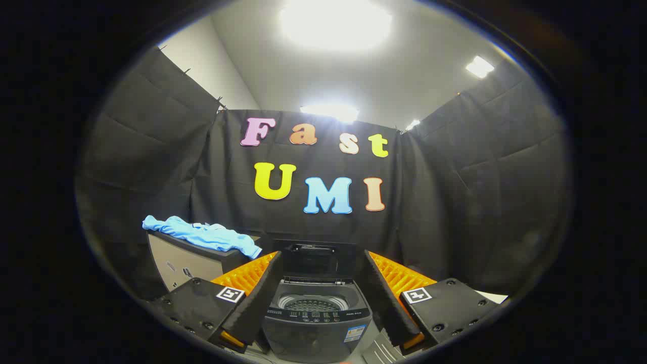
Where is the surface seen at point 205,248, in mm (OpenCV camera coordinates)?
(-333, 186, 332)

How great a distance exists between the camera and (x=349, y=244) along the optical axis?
65.6 cm

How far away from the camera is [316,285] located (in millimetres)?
579

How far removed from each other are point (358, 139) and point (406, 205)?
2.477 ft

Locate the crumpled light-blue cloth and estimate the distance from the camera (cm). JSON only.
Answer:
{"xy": [202, 234], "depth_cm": 38.4}

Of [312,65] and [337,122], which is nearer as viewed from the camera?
[337,122]

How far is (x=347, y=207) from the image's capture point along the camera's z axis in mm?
1183

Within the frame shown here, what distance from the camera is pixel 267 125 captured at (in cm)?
127.8

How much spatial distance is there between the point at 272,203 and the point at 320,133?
2.515ft

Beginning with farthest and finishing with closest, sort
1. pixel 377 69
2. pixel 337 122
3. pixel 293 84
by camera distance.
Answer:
pixel 293 84, pixel 377 69, pixel 337 122

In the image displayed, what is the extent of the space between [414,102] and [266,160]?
2722mm

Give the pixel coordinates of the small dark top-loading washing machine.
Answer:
(316,318)

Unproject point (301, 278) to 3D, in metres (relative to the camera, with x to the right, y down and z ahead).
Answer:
(-0.113, 0.436, 0.604)

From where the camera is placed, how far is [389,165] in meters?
1.32

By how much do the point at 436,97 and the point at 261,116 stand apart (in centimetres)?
277.4

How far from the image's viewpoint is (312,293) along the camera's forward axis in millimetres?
576

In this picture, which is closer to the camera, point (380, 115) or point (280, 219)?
point (280, 219)

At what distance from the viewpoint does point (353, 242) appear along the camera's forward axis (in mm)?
1129

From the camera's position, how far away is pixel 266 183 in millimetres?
1170

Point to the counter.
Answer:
(182, 260)
